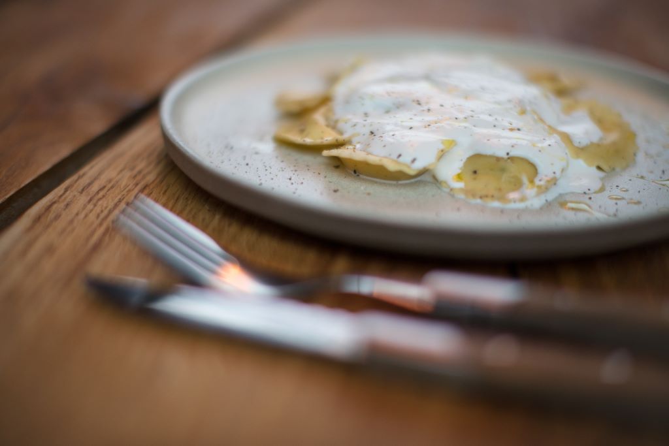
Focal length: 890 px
what is distance of the spot at (38, 380) to the camera About 26.8 centimeters
Depth of the fork tine at (164, 252) from the viewer? About 30.8 centimeters
Give the 3D distance separating the fork tine at (164, 252) and the spot at (53, 229). About 5.0 centimeters
what depth is the spot at (53, 229) at About 32.8 centimeters
